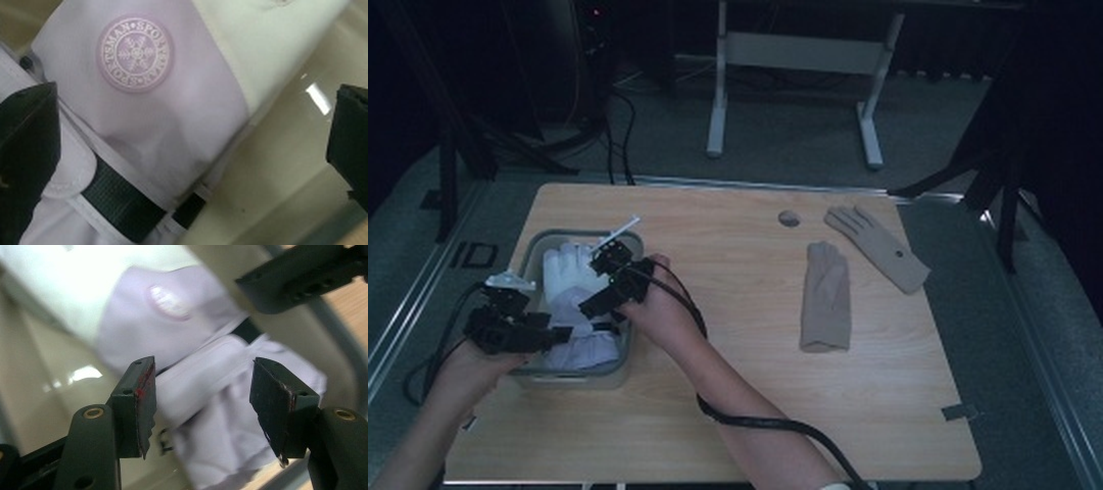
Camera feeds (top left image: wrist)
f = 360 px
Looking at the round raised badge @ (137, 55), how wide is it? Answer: 2.7 centimeters
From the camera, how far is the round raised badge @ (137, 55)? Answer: 13.9 centimeters
